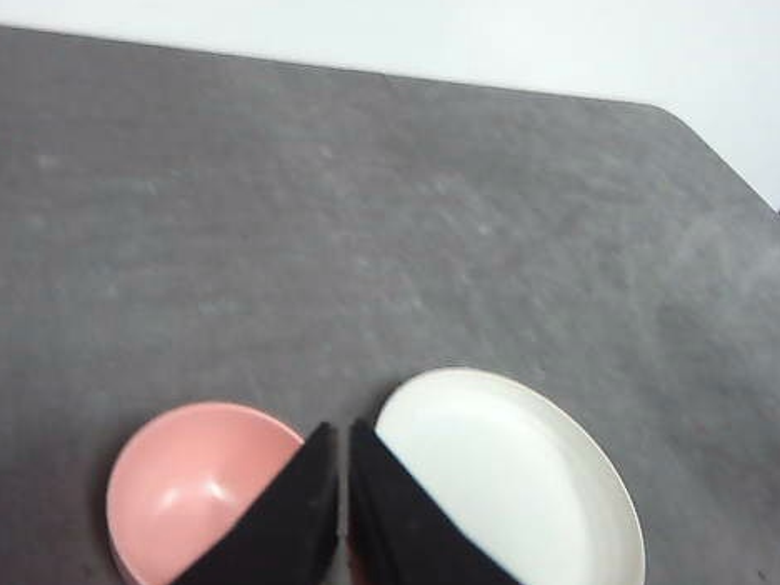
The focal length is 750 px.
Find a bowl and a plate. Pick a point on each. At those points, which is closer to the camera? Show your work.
Bowl: at (200, 492), depth ≈ 44.2 cm
Plate: at (515, 487), depth ≈ 53.9 cm
Depths: 44.2 < 53.9
Closer to the camera: bowl
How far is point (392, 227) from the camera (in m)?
0.715
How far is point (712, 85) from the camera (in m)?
1.174
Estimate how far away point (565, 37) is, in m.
0.998
